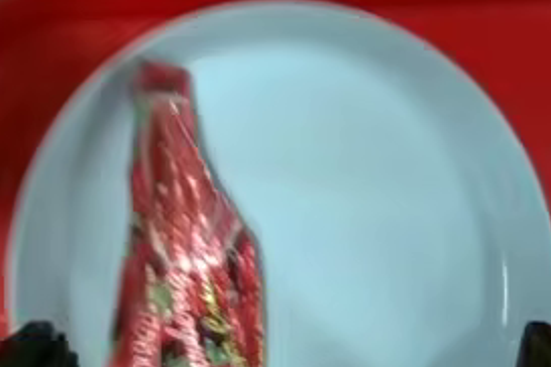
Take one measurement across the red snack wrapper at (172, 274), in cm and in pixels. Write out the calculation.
Actual span ≈ 4.7 cm
Endpoints: (122, 274), (259, 274)
Span in the image = 259 − 122 = 137 px
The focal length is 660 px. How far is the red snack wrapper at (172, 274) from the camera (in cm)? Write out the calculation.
Distance = focal length × actual span ÷ span in the image = 660 × 4.7 ÷ 137 = 22.6 cm
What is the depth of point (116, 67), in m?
0.221
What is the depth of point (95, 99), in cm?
21.9
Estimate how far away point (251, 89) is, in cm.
24.4
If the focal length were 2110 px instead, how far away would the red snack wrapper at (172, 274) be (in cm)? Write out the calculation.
Distance = focal length × actual span ÷ span in the image = 2110 × 4.7 ÷ 137 = 72.4 cm
